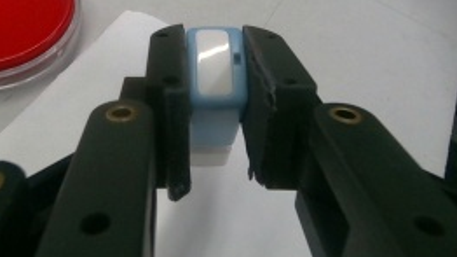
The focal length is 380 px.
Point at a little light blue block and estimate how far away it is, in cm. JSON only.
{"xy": [217, 72], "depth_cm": 10.1}
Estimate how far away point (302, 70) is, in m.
0.090
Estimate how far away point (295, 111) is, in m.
0.084
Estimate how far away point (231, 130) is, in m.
0.109
